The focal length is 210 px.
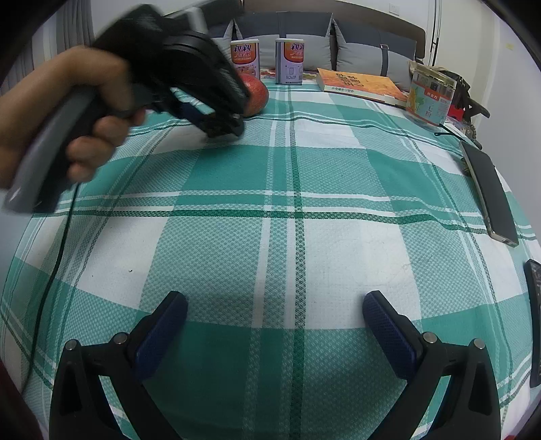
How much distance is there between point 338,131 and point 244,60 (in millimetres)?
295

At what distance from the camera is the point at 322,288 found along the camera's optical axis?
0.113m

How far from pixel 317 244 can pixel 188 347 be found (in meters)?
0.099

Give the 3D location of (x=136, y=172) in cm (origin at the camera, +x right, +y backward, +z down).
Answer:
(-15.4, -19.1, -6.8)

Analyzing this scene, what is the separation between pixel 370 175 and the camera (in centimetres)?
17.6

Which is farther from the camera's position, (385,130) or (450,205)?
(385,130)

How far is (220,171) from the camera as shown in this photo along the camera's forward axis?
0.594 feet

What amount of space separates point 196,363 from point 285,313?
0.056 meters

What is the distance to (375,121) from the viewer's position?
0.867 ft

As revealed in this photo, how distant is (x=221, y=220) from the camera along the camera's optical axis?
0.145 metres

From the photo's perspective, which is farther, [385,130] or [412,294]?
[385,130]

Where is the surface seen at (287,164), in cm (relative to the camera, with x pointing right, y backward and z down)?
(1.3, -18.5, -6.3)

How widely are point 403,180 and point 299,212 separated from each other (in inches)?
4.70

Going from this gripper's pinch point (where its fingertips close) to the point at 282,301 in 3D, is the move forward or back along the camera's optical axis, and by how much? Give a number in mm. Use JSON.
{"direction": "back", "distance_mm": 20}

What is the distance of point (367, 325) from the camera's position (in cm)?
9.8

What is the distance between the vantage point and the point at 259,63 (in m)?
0.348

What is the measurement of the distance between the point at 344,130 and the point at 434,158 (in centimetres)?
13.5

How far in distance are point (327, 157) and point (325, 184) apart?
4.4 cm

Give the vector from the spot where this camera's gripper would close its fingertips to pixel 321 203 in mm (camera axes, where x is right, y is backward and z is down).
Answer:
(35, -25, -58)

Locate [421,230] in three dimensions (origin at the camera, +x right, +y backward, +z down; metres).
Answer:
(0.117, -0.135, -0.002)

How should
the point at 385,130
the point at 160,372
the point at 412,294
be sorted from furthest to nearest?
the point at 385,130, the point at 412,294, the point at 160,372

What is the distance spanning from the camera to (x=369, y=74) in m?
0.864

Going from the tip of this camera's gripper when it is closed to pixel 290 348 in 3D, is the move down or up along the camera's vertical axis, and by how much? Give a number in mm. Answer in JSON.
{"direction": "down", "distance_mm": 22}

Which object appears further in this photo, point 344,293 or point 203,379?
point 344,293

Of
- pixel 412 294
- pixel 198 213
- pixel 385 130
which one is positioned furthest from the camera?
pixel 385 130

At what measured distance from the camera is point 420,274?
114mm

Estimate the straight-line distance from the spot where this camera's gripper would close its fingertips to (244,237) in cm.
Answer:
4.0
